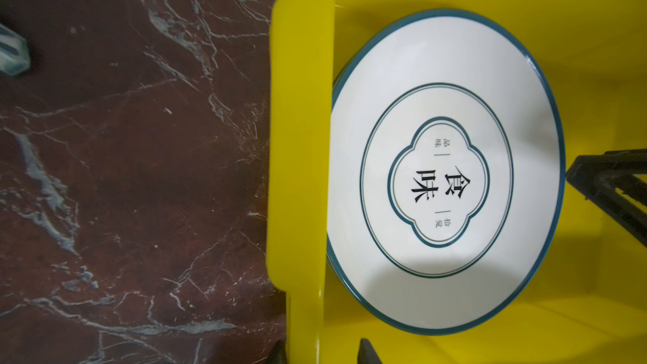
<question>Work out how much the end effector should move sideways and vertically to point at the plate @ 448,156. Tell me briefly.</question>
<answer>That's 9.5 cm to the right and 4.3 cm up.</answer>
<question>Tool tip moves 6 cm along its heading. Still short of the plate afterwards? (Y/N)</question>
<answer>Y</answer>
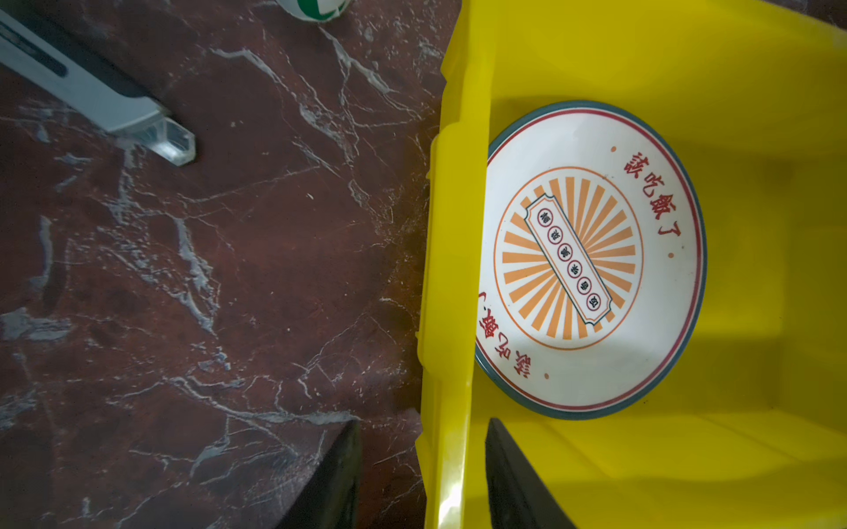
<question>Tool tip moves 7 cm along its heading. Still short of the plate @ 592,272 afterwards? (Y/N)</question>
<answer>Y</answer>
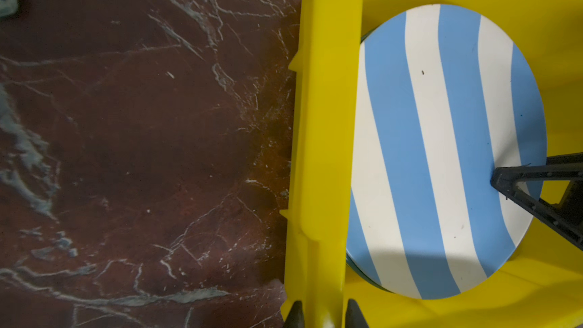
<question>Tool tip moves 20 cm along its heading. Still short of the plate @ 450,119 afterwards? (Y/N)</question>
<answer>N</answer>
